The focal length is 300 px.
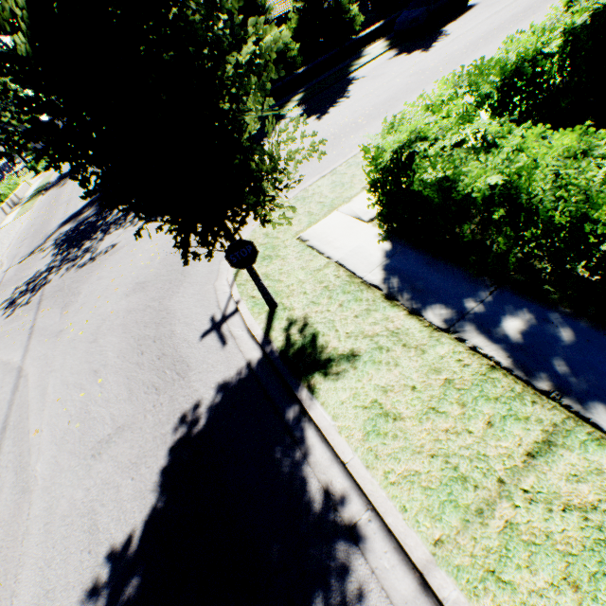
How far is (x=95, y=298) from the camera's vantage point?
9133 mm

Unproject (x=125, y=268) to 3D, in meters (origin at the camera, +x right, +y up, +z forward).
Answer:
(-5.77, 1.12, 9.84)

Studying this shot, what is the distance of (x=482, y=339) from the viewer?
3.86 meters

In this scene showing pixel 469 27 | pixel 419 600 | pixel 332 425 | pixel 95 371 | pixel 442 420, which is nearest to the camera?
pixel 419 600

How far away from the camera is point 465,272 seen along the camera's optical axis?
4.68 m

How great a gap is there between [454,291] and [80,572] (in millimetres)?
6225

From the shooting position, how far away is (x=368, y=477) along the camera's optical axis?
328cm

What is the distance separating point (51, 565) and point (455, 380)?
578cm

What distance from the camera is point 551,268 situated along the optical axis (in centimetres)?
335

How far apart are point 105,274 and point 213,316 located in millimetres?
6179

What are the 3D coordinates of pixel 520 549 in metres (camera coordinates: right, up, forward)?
(1.81, -2.06, 2.53)

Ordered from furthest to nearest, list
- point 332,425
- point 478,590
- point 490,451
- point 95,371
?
point 95,371 → point 332,425 → point 490,451 → point 478,590

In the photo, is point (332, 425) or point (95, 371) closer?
point (332, 425)

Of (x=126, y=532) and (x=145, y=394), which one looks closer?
(x=126, y=532)

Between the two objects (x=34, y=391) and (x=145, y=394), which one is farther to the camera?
(x=34, y=391)

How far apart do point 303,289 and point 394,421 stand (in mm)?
2969

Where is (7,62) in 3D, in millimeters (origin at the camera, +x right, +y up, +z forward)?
(-2729, 2223, 2795)

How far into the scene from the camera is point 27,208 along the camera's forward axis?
26609 millimetres

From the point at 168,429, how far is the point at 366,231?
5160mm

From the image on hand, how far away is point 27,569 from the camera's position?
410cm

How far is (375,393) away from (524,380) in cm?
165

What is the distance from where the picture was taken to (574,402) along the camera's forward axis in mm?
3074

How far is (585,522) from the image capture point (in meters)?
2.50
